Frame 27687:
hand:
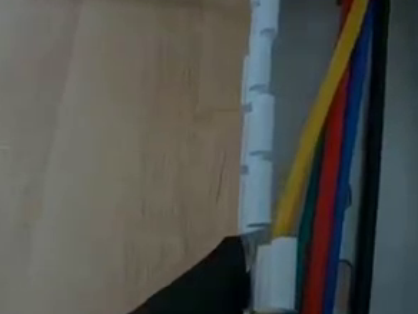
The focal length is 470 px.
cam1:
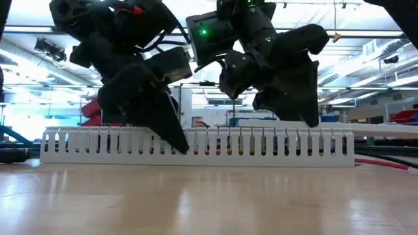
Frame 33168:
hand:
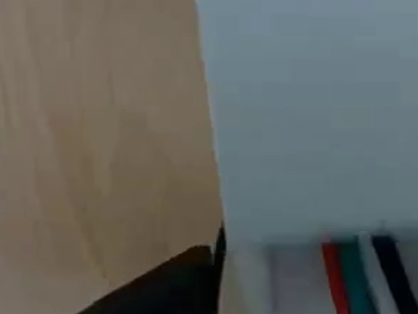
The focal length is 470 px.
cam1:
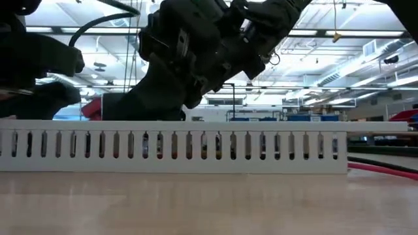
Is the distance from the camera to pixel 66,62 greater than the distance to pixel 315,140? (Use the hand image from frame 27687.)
yep
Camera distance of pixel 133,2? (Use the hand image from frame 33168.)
11.9 cm
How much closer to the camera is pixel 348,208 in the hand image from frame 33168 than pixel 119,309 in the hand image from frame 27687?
4.9 cm
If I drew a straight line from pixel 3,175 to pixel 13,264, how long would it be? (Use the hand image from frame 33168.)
2.3 cm
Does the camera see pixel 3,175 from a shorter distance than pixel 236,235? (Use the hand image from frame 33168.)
nope
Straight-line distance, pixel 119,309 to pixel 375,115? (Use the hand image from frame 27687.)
8.1 cm
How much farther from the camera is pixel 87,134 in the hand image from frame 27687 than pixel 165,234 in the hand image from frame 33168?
2.3 cm
